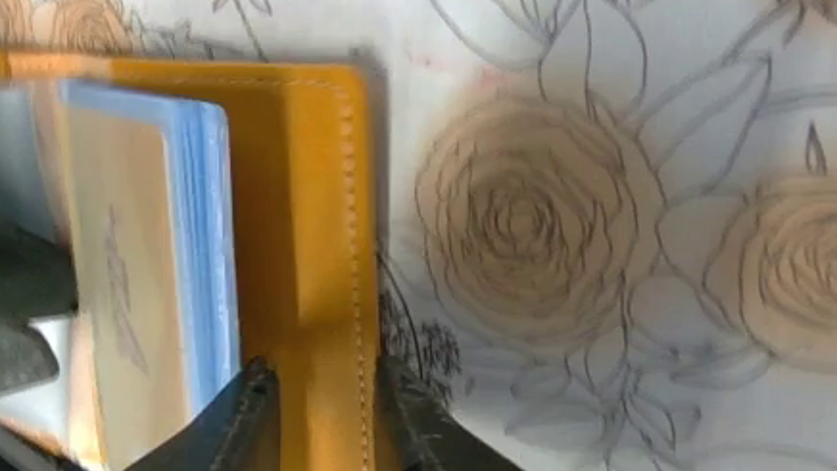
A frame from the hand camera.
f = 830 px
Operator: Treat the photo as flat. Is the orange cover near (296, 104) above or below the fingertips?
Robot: above
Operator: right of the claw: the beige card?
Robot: no
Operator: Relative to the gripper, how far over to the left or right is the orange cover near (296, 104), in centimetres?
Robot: 0.5 centimetres left
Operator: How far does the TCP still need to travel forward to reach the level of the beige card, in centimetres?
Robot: around 3.9 centimetres
